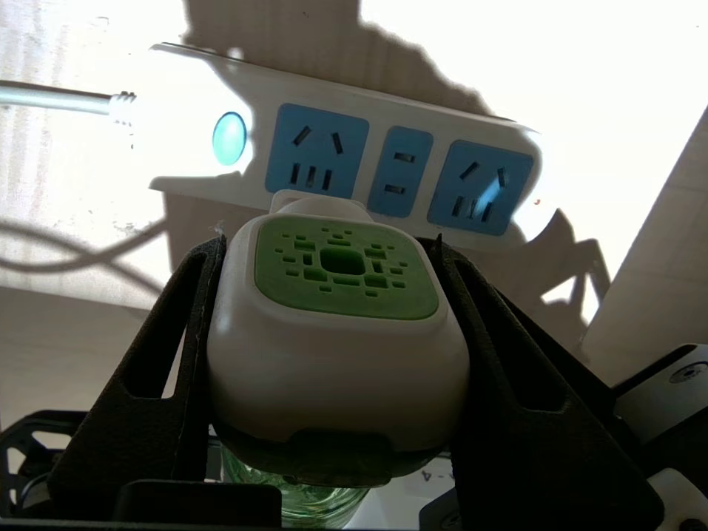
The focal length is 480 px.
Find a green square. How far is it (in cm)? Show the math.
Position in the image: (339, 267)
Endpoints: (254, 258), (429, 276)
Apparent span = √((429 - 254)² + (276 - 258)²) = 176 px
Actual span ≈ 3.3 cm
Distance = focal length · actual span / apparent span = 480 · 3.3 / 176 = 9.0 cm
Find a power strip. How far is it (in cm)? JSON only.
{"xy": [276, 130], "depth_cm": 19.5}
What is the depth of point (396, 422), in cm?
7.8
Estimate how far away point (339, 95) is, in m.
0.189
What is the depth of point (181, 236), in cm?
22.4
